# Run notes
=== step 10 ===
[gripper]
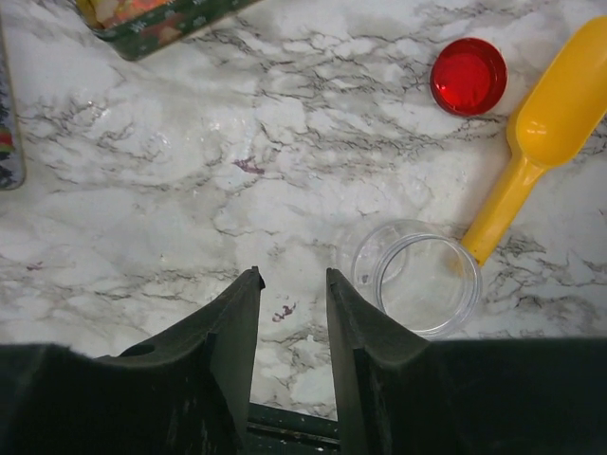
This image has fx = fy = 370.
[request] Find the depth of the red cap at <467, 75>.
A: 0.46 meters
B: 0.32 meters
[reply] B
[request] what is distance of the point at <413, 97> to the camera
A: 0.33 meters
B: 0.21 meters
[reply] A
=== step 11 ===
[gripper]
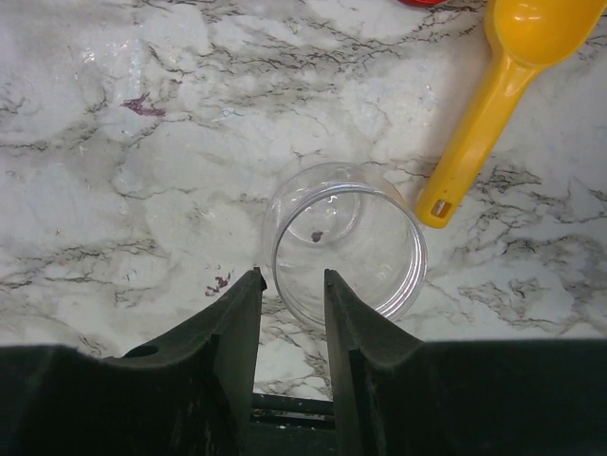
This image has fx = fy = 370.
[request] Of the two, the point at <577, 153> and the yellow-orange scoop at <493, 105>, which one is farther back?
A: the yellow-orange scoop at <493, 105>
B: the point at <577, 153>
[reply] B
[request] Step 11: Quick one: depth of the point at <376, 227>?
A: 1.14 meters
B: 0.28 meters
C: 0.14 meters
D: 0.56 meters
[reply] B
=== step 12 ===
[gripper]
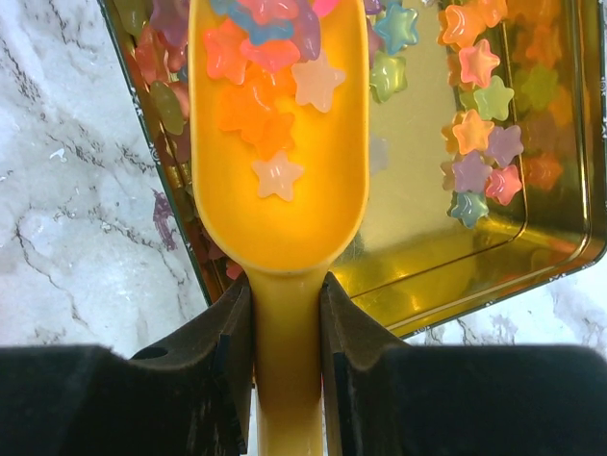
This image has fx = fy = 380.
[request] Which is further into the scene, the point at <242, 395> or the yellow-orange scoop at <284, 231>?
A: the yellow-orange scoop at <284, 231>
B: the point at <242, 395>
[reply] A
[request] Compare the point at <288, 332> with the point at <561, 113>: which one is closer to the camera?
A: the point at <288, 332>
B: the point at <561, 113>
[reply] A
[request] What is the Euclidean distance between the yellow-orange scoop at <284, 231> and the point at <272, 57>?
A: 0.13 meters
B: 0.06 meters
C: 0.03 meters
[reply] B
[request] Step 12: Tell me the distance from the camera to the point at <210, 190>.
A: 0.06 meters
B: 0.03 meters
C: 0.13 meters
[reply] C
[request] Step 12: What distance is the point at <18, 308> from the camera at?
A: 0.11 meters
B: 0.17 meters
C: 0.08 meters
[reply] B
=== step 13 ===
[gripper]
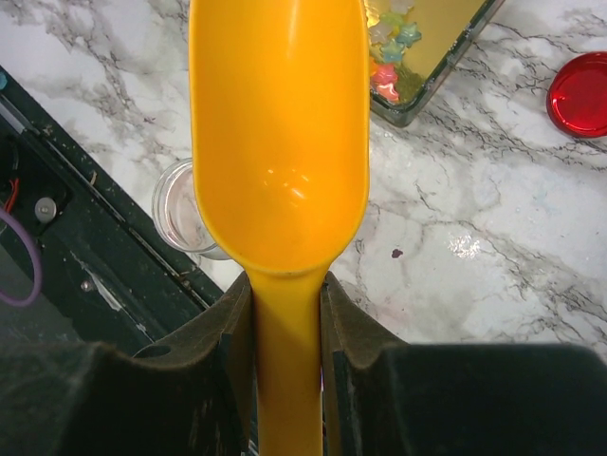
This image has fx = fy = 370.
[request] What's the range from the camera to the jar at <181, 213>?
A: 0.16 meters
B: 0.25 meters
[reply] B
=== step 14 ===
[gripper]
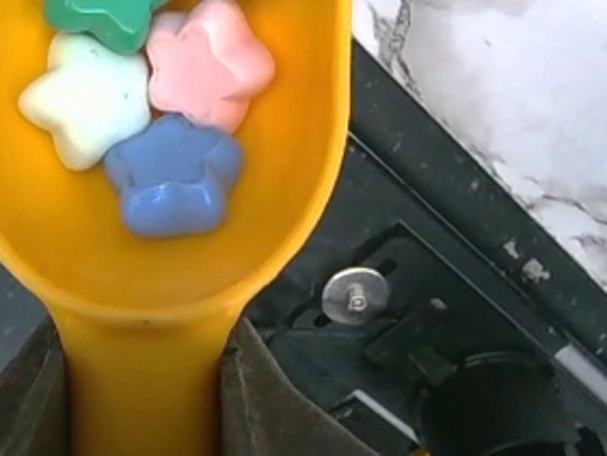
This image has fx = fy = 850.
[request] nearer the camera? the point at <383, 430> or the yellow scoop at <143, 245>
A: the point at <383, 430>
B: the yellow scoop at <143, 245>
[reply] B
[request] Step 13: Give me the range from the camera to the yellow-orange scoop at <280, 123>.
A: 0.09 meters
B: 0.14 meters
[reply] B
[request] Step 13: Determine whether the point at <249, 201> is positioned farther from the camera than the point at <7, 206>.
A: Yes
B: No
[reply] B
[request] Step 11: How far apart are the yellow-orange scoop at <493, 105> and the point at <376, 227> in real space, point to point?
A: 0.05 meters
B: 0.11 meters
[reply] B
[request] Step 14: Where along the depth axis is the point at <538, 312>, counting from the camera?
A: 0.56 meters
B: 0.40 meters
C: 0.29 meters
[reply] B
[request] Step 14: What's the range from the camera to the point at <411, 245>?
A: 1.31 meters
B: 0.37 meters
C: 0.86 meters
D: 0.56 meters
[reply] B
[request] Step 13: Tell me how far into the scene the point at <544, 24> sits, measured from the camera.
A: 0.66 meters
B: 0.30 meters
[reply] B
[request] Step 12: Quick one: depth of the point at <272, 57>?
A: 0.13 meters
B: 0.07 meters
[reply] A
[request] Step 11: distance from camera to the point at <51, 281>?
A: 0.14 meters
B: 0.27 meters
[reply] B
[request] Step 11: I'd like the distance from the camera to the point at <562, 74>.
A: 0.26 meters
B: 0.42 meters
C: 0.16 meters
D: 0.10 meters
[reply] A
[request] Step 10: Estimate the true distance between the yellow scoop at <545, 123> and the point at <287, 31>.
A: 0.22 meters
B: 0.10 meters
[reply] A
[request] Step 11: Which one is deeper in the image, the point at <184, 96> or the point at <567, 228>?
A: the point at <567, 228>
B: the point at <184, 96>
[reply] A
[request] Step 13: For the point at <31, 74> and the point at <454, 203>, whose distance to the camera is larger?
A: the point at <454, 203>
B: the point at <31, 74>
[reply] B
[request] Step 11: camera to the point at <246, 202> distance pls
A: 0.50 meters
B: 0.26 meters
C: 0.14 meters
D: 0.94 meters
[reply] B
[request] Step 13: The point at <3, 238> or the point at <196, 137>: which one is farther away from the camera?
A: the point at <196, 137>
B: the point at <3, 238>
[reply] B
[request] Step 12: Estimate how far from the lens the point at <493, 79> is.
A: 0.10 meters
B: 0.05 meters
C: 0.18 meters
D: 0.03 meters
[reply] C
